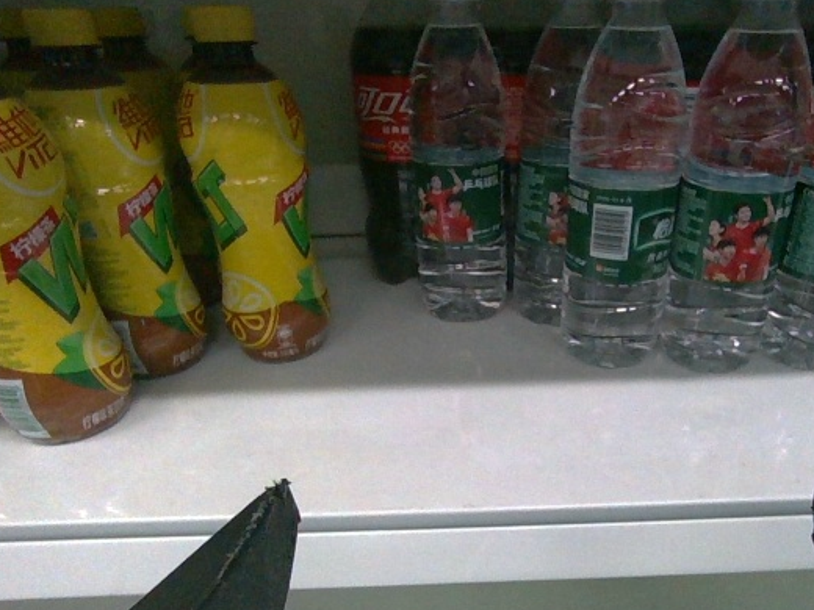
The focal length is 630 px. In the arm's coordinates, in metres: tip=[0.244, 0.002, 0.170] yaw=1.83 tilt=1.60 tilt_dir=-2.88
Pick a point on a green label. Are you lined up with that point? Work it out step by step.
Green label: at (622, 229)
Spot straight below the gripper: below the picture
Gap right in the picture ≈ 0.064 m
Gap up in the picture ≈ 0.269 m
Picture right, in the arm's axes = (cos(yaw), sin(yaw)) = (cos(1.83), sin(1.83)) = (-0.256, 0.967)
Picture up, in the arm's axes = (-sin(yaw), cos(yaw)) = (-0.967, -0.256)
Move = gap right · picture right + gap up · picture up = 0.064 · (-0.256, 0.967) + 0.269 · (-0.967, -0.256) = (-0.277, -0.007) m
Target = tip + move = (0.244, 0.002) + (-0.277, -0.007) = (-0.033, -0.005) m
Length of the move = √((-0.277)² + (-0.007)²) = 0.277 m
Lined up (within 0.02 m)? 0.277 ≥ 0.02, so no
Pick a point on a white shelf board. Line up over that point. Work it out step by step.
White shelf board: at (451, 452)
Spot straight below the gripper: below the picture
Gap right in the picture ≈ -0.031 m
Gap up in the picture ≈ 0.192 m
Picture right, in the arm's axes = (cos(yaw), sin(yaw)) = (cos(1.83), sin(1.83)) = (-0.256, 0.967)
Picture up, in the arm's axes = (-sin(yaw), cos(yaw)) = (-0.967, -0.256)
Move = gap right · picture right + gap up · picture up = -0.031 · (-0.256, 0.967) + 0.192 · (-0.967, -0.256) = (-0.178, -0.079) m
Target = tip + move = (0.244, 0.002) + (-0.178, -0.079) = (0.066, -0.077) m
Length of the move = √((-0.178)² + (-0.079)²) = 0.195 m
Lined up to begin with (within 0.02 m)? 0.195 ≥ 0.02, so no
